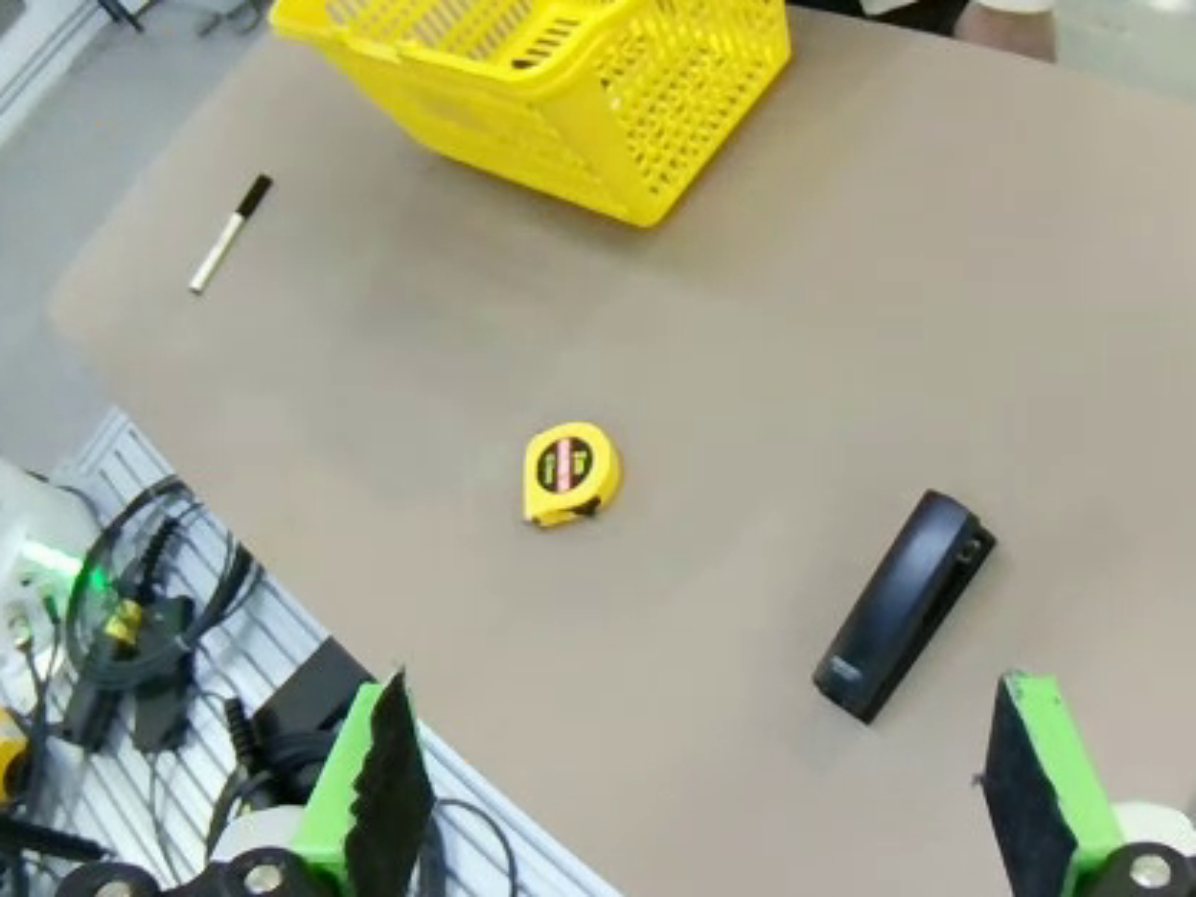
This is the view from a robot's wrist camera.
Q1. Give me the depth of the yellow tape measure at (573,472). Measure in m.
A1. 0.629 metres

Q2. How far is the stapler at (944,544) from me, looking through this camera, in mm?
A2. 489 millimetres

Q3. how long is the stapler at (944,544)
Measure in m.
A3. 0.112 metres

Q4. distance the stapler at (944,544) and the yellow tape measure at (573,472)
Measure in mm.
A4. 240 millimetres

